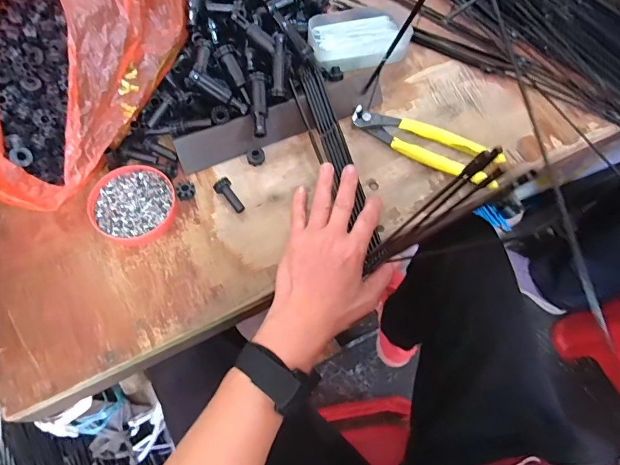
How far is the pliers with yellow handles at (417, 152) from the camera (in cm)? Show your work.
Edges: (356, 106), (475, 155)
Actual size ≈ 14.1 cm
Size in pixels = √((475 - 356)² + (155 - 106)²) = 129 px
Focal length ≈ 410 px
Depth = focal length × actual size / size in pixels = 410 × 14.1 / 129 = 44.8 cm
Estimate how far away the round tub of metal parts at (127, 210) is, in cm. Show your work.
Edges: (86, 205), (177, 205)
Actual size ≈ 9.1 cm
Size in pixels = 177 - 86 = 91 px
Depth = focal length × actual size / size in pixels = 410 × 9.1 / 91 = 41.0 cm
